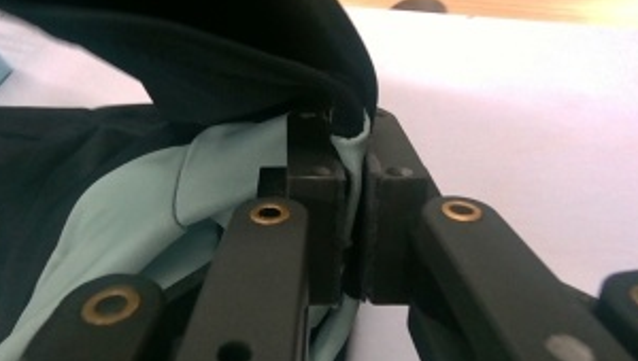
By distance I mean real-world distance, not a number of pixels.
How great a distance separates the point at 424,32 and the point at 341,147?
26.1 centimetres

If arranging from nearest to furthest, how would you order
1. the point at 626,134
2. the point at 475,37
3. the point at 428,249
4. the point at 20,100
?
the point at 428,249 → the point at 626,134 → the point at 475,37 → the point at 20,100

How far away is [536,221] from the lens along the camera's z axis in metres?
0.24

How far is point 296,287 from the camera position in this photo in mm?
61

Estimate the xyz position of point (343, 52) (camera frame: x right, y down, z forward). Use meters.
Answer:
(0.006, -0.032, 0.115)

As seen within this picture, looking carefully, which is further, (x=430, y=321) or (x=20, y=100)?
(x=20, y=100)

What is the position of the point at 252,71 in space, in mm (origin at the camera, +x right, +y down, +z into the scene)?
(-16, -26, 110)

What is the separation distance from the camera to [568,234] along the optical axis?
229 millimetres

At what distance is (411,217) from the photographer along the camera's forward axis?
0.09m

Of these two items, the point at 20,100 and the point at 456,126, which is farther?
the point at 20,100

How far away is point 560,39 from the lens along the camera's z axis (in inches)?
11.55

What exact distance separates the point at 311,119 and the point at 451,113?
191mm

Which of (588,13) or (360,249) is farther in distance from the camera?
(588,13)

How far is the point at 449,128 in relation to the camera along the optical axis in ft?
0.92

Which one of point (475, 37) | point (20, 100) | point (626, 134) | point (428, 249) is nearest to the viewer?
point (428, 249)

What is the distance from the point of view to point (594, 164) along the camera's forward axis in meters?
0.24

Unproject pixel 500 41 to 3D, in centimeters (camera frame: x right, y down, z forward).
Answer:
(12.1, -9.3, 30.5)

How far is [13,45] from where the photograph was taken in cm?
48.0

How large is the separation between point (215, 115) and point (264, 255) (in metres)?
0.09

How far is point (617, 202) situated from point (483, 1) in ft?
0.65

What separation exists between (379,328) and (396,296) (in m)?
0.15

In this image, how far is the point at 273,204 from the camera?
78mm

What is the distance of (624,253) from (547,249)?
0.104 ft
